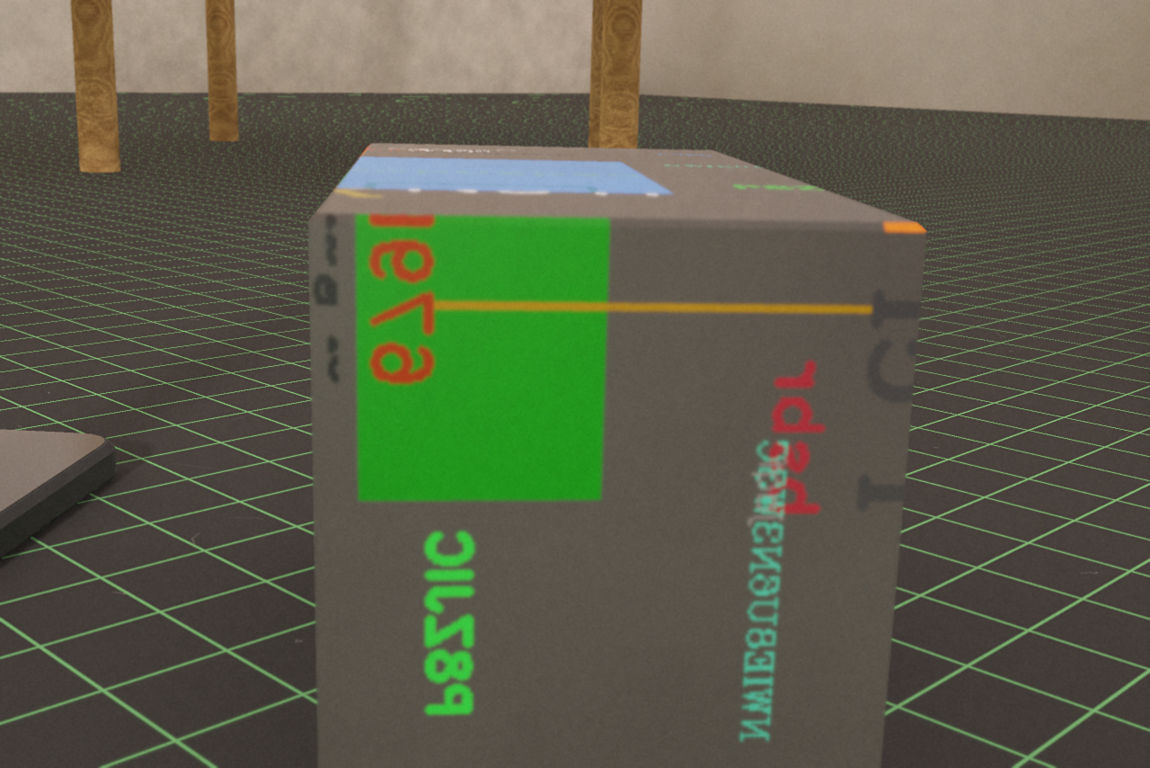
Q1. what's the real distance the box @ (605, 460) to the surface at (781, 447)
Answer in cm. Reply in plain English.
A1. My estimate is 1.9 cm.

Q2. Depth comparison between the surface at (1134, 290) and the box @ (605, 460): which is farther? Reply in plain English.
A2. The farther one is the surface at (1134, 290).

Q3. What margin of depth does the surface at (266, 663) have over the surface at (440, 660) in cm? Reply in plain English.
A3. The surface at (266, 663) sits 5.8 cm further back.

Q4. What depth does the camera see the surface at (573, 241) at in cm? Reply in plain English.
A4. Roughly 13.9 cm from the viewpoint.

